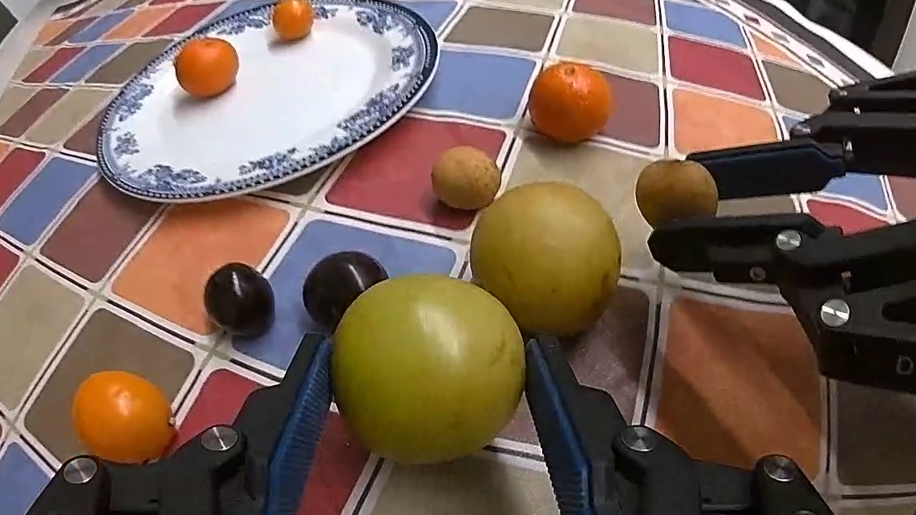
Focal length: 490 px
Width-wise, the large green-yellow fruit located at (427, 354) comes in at 4.2 cm.
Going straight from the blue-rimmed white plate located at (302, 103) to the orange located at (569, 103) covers 14.5 cm.
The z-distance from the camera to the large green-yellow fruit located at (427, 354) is 9.4 cm.
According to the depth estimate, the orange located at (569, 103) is 20.9 cm from the camera.
